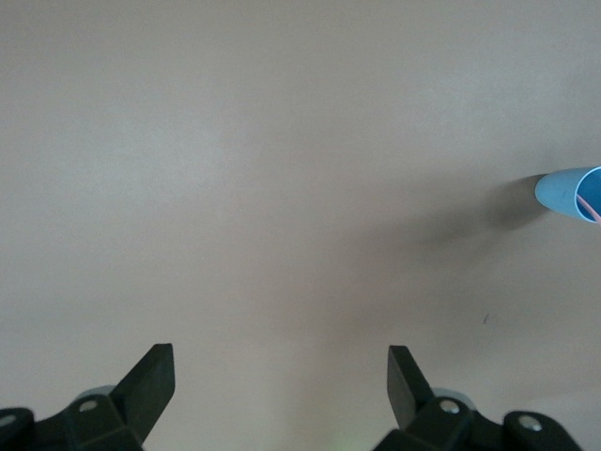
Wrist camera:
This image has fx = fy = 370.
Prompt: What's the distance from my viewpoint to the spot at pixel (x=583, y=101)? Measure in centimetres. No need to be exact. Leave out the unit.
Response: 58

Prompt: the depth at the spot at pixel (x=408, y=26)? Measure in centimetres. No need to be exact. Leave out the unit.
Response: 55

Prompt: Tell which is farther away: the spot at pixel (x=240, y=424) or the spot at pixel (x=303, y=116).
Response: spot at pixel (x=240, y=424)

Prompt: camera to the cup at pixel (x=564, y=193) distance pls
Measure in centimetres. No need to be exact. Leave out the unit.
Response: 52

